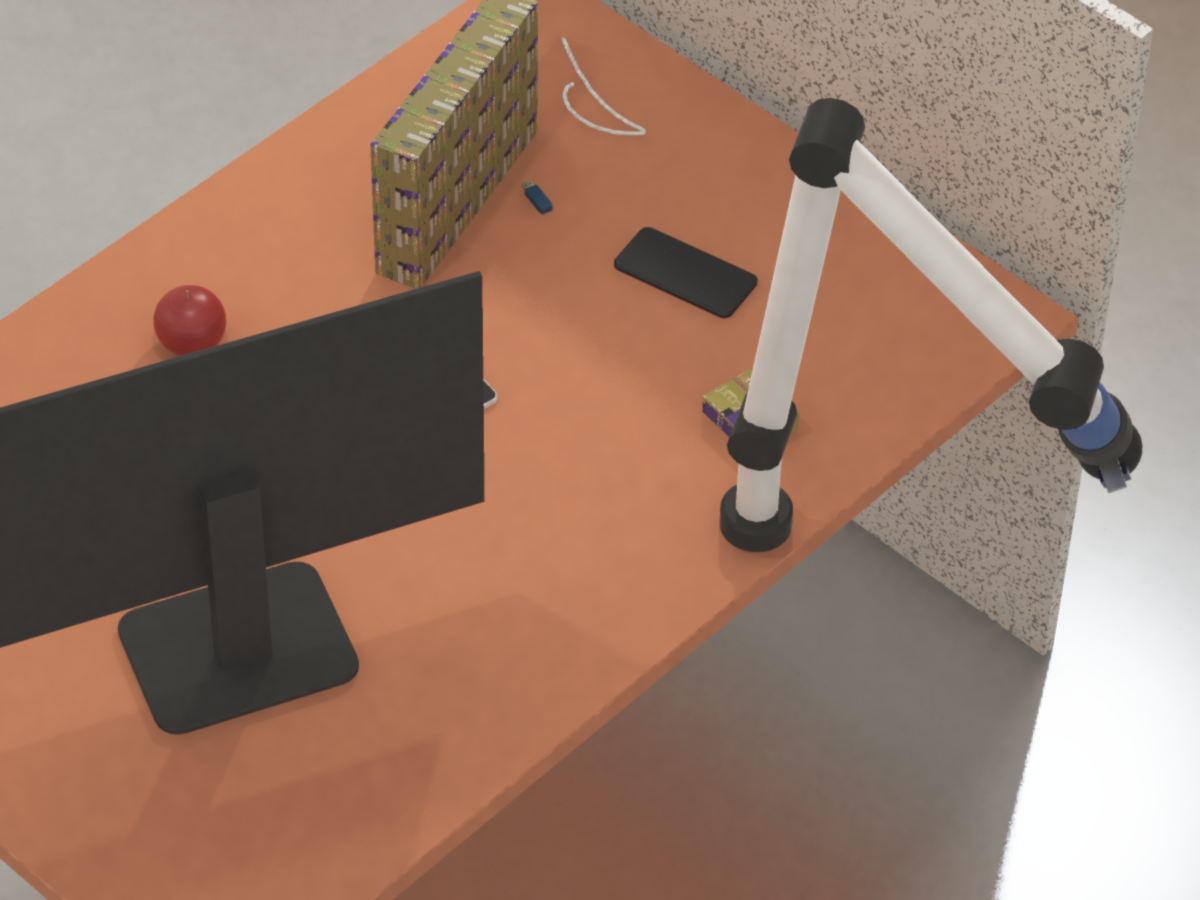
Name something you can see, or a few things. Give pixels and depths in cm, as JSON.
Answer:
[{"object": "monitor", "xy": [239, 494], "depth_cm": 393.5}]

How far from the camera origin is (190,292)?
14.415 ft

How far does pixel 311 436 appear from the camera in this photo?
395.6cm

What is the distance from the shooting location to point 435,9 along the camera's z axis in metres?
5.722

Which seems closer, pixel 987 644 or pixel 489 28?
pixel 489 28

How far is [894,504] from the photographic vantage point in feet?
16.460

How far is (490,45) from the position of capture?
175.88 inches

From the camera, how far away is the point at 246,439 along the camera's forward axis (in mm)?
3921

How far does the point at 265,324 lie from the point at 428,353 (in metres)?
0.568

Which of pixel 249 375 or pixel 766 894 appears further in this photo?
pixel 766 894

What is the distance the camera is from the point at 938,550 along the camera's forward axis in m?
5.004

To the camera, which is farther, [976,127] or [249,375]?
[976,127]

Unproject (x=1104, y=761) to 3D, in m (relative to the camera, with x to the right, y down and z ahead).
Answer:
(0.611, 0.378, 4.861)

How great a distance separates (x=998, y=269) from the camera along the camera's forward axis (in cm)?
453.7

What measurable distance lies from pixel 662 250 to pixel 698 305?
0.091 metres

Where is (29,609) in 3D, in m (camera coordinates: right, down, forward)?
(-0.566, 0.158, 3.978)

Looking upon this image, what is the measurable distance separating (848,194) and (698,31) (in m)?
0.970

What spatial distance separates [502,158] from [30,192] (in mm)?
1100
